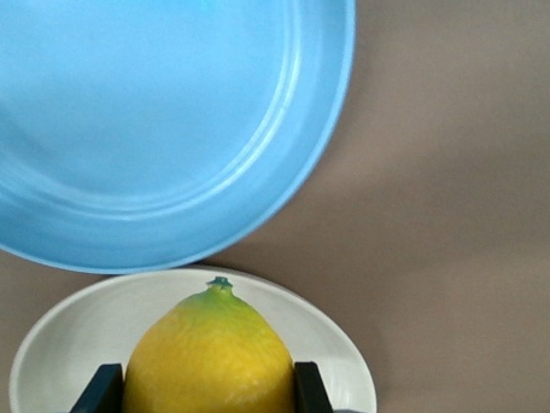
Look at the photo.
Input: Is there a blue plate in view? Write 1 for yes and 0 for no.
Output: 1
Input: what is distance of the yellow lemon to the camera
Answer in cm.
Output: 14 centimeters.
Input: Give a pixel on the beige plate, and its distance along the optical axis in cm.
Output: (69, 343), 24 centimeters
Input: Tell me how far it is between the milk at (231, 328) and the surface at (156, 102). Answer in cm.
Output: I can't spot any milk.
Input: the depth at the surface at (438, 191), in cm?
Output: 22 centimeters.
